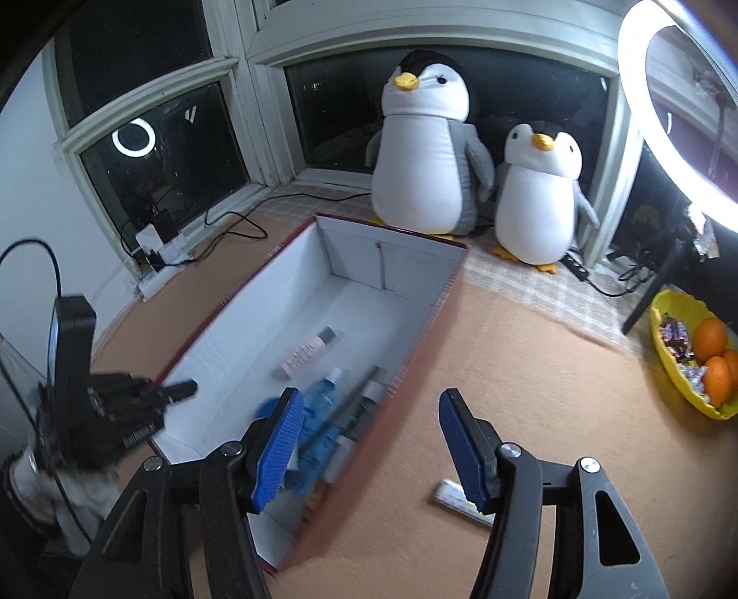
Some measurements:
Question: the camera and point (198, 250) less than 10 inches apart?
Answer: no

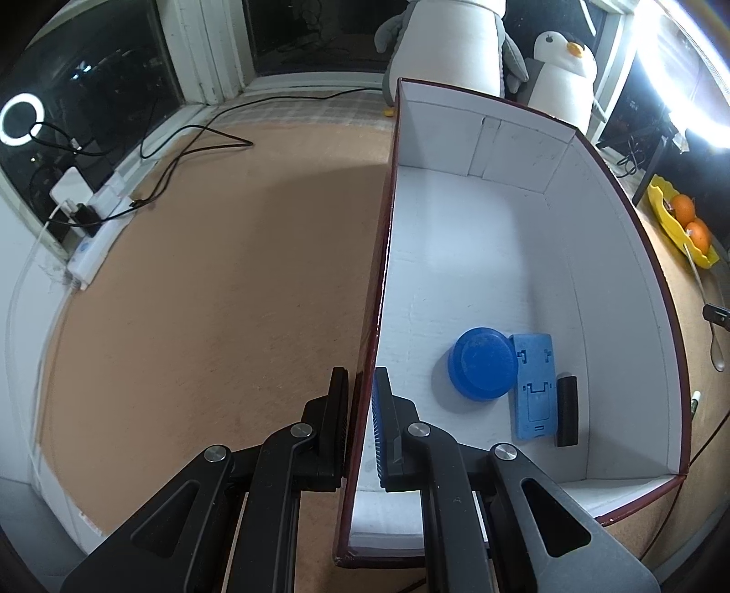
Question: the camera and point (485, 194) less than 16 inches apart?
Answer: yes

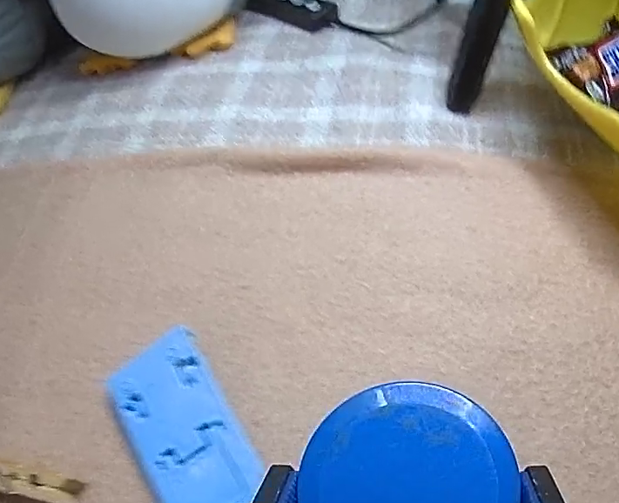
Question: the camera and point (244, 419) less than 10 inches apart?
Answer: yes

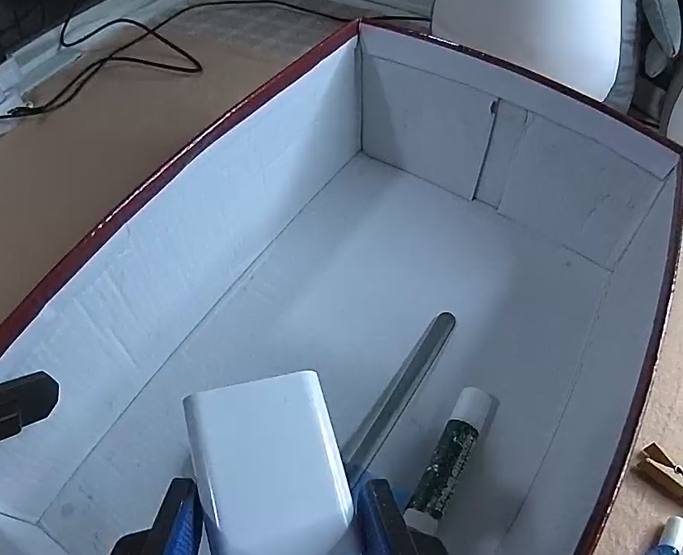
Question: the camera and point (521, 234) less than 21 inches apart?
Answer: yes

